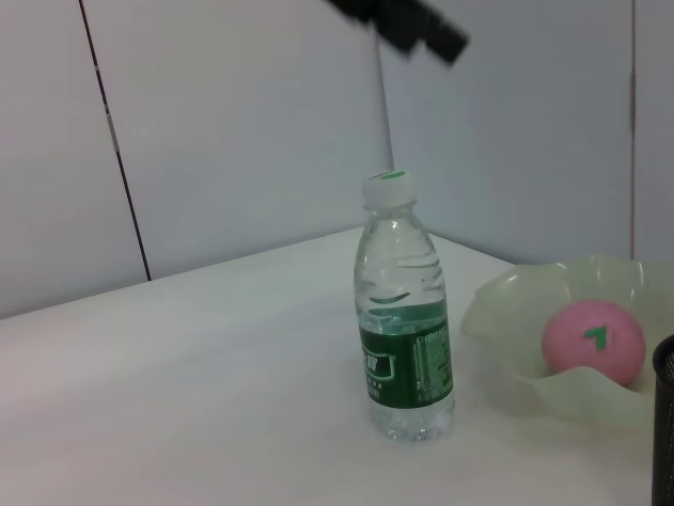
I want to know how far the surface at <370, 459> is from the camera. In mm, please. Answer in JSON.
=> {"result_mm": 423}
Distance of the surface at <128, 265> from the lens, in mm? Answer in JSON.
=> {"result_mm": 837}
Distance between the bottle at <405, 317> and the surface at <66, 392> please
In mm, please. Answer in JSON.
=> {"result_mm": 338}
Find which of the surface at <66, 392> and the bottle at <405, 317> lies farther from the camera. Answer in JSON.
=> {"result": "surface at <66, 392>"}
